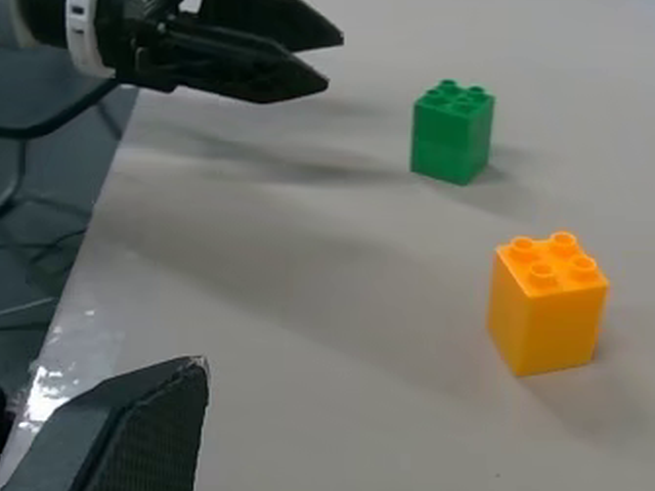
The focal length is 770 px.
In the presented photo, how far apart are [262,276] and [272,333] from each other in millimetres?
37

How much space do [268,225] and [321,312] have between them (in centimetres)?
6.8

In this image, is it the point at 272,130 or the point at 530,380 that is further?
the point at 272,130

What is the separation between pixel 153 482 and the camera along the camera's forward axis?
0.264 ft

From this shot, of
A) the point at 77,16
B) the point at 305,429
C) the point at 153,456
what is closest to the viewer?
the point at 153,456

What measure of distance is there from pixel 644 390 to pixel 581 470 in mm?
47

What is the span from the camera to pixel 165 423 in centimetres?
8.5

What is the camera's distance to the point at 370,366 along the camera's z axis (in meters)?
0.272

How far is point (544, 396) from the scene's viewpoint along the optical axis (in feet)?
0.842

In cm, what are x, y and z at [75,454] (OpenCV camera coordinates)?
(-2.3, 1.9, 7.1)

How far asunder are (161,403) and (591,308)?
201 millimetres

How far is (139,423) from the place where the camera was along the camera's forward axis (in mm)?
78

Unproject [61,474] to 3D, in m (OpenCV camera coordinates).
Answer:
(-0.023, 0.020, 0.068)

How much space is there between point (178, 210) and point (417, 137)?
0.119 meters

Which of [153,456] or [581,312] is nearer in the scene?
[153,456]

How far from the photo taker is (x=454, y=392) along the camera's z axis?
26.0cm

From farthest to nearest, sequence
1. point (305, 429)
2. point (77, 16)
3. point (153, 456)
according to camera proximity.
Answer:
point (77, 16), point (305, 429), point (153, 456)

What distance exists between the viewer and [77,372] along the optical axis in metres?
0.277

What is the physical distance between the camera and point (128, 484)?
7.4 centimetres

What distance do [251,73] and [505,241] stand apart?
0.465 ft

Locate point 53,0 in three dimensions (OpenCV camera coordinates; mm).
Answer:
(-123, -110, 368)

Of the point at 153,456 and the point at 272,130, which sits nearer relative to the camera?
the point at 153,456

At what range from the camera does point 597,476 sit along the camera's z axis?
0.743 ft
